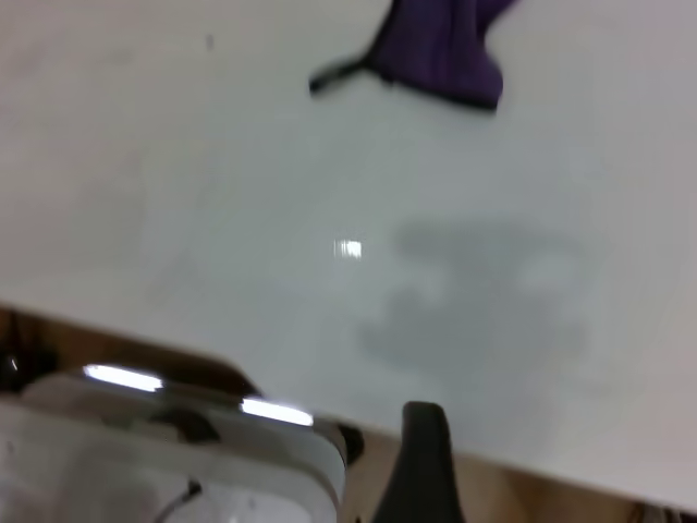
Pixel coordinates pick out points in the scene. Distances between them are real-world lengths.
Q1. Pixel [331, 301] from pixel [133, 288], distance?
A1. 0.160 meters

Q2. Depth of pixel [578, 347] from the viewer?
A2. 0.515 meters

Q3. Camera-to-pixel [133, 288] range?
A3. 0.535 meters

